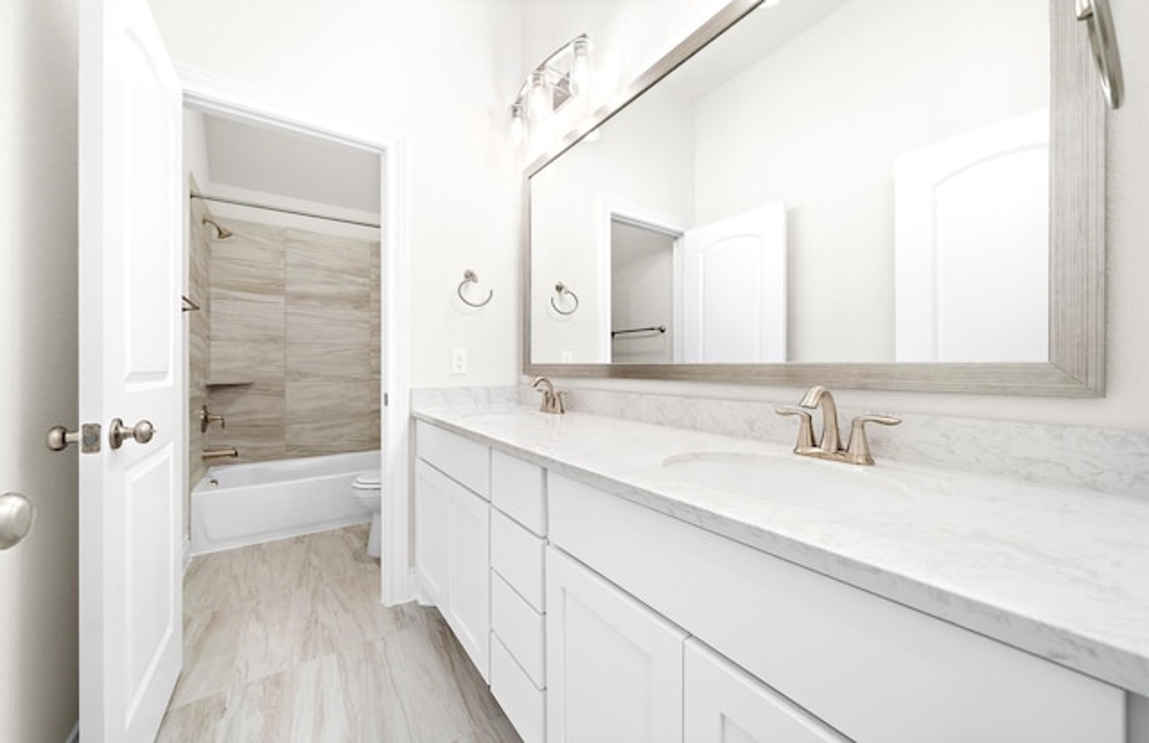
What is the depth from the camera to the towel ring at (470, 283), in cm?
203.5
